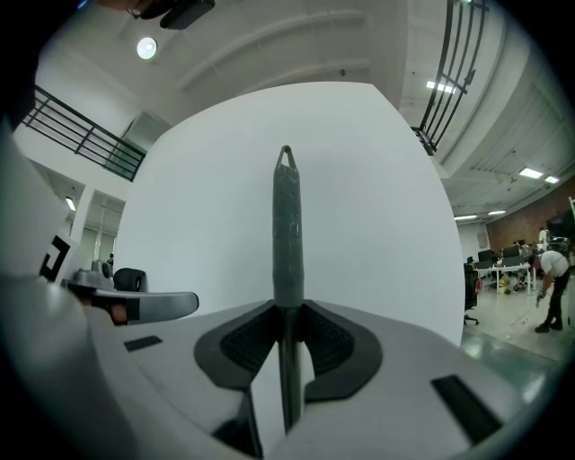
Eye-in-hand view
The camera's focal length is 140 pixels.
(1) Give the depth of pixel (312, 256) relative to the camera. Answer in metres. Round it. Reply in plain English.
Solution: Pixel (312, 256) has a depth from the camera of 0.32 m.
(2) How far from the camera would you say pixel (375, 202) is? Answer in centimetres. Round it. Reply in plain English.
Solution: Pixel (375, 202) is at a depth of 30 cm.
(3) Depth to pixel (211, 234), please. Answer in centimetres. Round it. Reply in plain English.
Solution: Seen from the camera, pixel (211, 234) lies at a depth of 45 cm.
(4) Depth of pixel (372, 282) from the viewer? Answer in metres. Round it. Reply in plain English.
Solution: Pixel (372, 282) lies at roughly 0.26 m from the camera.
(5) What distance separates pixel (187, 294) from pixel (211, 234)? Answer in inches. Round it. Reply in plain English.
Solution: distance from pixel (187, 294) to pixel (211, 234) is roughly 15 in
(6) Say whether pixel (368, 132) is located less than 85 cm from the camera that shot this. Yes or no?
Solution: yes
